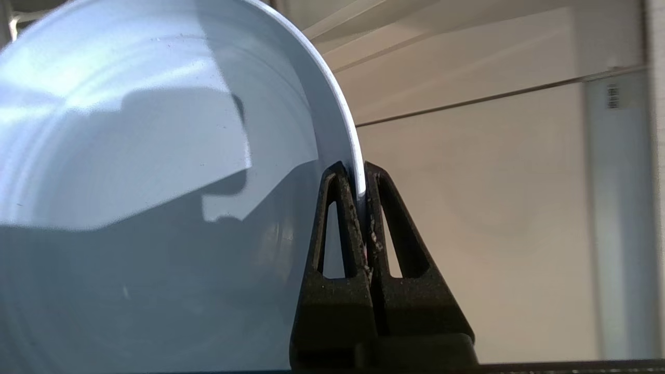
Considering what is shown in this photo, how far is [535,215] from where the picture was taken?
0.275 m

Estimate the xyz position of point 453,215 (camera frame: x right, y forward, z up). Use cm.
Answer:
(11.6, 32.3, -2.3)

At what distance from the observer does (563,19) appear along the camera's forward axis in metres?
0.237

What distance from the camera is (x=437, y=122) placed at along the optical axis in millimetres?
315

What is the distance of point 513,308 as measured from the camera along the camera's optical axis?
0.301 m

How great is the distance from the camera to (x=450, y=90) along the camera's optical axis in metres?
0.300

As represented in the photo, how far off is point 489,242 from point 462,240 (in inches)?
0.97

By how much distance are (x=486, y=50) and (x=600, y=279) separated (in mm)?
200

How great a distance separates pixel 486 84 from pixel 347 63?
5.97 inches

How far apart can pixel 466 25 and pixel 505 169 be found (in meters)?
0.125

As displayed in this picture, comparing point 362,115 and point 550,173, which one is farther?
point 362,115

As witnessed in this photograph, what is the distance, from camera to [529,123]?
10.41 inches

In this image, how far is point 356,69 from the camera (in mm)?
363

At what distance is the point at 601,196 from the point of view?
24.4cm

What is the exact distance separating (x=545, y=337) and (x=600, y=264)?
0.082 metres

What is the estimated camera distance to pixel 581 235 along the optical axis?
25.6 cm

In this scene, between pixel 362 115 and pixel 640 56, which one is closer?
pixel 640 56

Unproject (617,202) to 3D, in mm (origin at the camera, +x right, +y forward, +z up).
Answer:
(204, 239, -8)

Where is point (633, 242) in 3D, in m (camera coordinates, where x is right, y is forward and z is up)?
(0.214, 0.237, -0.036)

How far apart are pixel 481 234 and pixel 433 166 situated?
7.7cm
